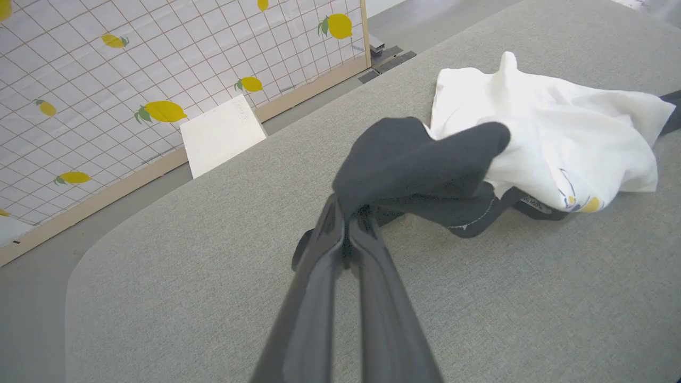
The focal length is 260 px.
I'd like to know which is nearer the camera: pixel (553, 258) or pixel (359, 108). pixel (553, 258)
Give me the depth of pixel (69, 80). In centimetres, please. 61.8 centimetres
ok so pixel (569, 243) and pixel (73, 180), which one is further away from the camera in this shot pixel (73, 180)
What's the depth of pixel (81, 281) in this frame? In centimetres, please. 37.1 centimetres
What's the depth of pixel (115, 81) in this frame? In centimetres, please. 67.2 centimetres
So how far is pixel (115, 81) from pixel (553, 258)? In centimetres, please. 97.2 centimetres
